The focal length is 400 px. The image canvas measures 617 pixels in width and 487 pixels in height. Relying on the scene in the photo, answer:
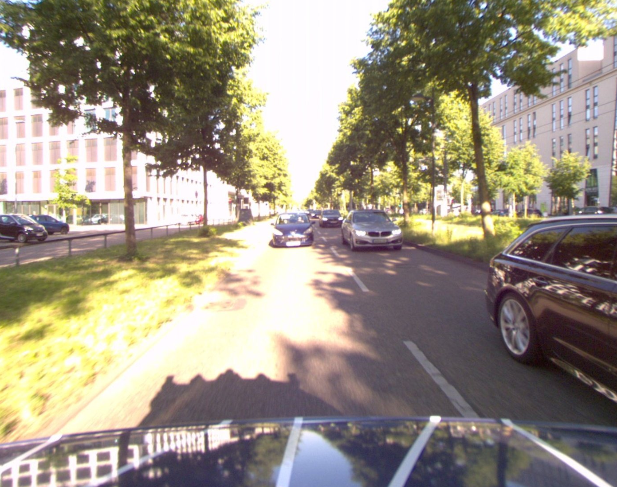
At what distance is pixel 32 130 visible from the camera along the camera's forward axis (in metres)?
47.6

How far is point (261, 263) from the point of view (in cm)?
1291

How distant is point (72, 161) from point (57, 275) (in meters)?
36.0

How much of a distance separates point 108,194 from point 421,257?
138 feet

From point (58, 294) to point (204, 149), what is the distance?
15405 mm

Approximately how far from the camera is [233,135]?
22.6 metres

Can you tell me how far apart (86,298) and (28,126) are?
52.2 metres

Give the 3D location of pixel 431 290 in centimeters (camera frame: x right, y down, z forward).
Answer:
(246, 93, 825)

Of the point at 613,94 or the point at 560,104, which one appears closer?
the point at 613,94

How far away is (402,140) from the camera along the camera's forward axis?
22.3 metres

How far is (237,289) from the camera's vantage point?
354 inches

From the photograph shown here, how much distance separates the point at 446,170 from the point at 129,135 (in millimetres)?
40848

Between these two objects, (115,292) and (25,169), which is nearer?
(115,292)

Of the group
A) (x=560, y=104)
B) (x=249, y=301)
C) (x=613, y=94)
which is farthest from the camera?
(x=560, y=104)

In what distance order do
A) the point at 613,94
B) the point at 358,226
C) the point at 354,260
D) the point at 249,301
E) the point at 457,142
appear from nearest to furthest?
the point at 249,301 → the point at 354,260 → the point at 358,226 → the point at 457,142 → the point at 613,94

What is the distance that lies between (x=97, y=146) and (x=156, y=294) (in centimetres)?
4503

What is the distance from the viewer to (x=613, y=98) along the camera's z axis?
5384cm

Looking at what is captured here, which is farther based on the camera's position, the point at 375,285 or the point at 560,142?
the point at 560,142

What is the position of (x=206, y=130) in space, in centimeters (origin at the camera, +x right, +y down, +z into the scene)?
(-547, -608, 2117)

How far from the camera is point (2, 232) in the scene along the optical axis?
20.9 m

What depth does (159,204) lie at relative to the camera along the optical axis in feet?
158

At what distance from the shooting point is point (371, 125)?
68.3 ft

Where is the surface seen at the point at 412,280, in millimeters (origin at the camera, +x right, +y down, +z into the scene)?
(2406, 825, 9505)
